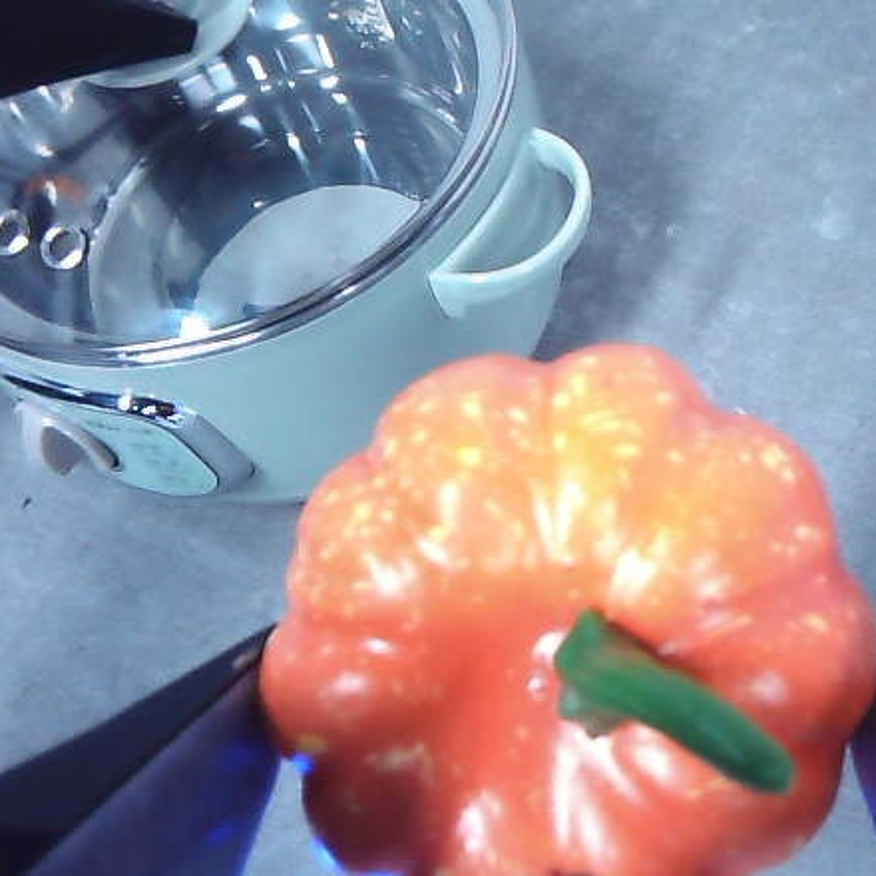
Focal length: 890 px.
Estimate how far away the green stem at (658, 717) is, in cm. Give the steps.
Actual size ≈ 2.3 cm
Edge pixels: (559, 649), (762, 789)
Size in the image = √((762 − 559)² + (789 − 649)²) = 247 px
Distance from the camera = focal length × actual size / size in the image = 890 × 2.3 / 247 = 8.3 cm
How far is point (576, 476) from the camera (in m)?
0.10
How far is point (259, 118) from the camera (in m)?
0.43
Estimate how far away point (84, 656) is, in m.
0.40
